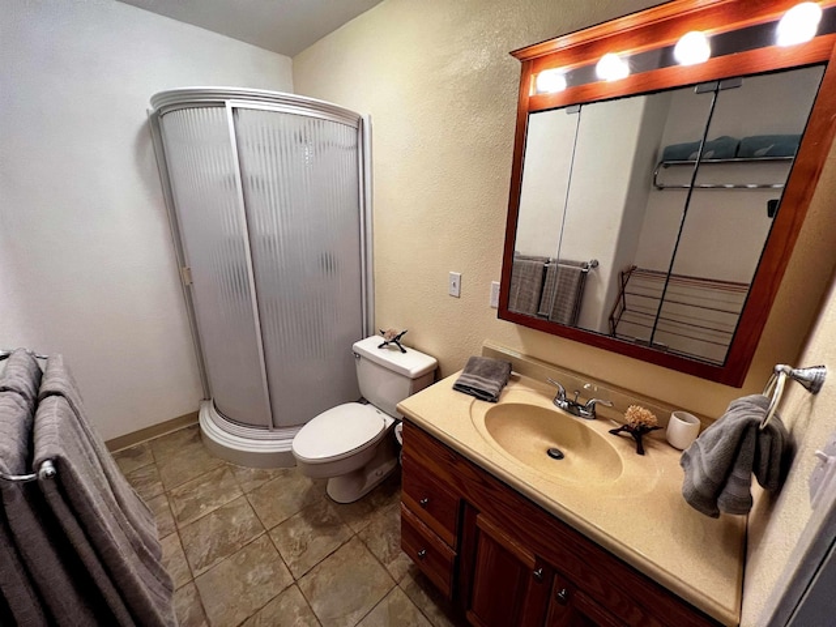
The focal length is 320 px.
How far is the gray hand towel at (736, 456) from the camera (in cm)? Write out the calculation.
Edges: (781, 420), (694, 509)
Physical size ≈ 24.0 cm
Apparent size = √((781 − 694)² + (509 − 420)²) = 124 px
Depth = focal length × physical size / apparent size = 320 × 24.0 / 124 = 61.9 cm
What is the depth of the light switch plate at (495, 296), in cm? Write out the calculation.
Edges: (495, 281), (493, 309)
Physical size ≈ 11.8 cm
Apparent size = √((495 − 493)² + (309 − 281)²) = 28 px
Depth = focal length × physical size / apparent size = 320 × 11.8 / 28 = 134.9 cm
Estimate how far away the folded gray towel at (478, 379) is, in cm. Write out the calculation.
Edges: (462, 368), (506, 385)
Physical size ≈ 18.2 cm
Apparent size = √((506 − 462)² + (385 − 368)²) = 47 px
Depth = focal length × physical size / apparent size = 320 × 18.2 / 47 = 123.9 cm
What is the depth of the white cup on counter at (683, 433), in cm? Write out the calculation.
Edges: (681, 410), (681, 451)
Physical size ≈ 11.8 cm
Apparent size = 451 − 410 = 41 px
Depth = focal length × physical size / apparent size = 320 × 11.8 / 41 = 92.1 cm
